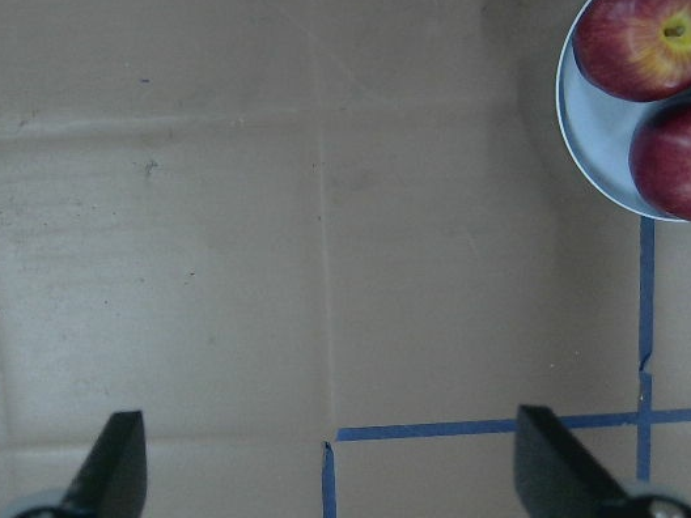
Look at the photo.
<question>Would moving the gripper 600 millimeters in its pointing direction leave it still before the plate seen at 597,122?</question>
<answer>no</answer>
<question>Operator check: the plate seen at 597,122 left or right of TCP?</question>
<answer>right</answer>
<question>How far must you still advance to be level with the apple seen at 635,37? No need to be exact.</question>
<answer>approx. 21 centimeters</answer>
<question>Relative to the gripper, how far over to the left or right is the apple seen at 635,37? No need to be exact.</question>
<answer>19 centimeters right</answer>
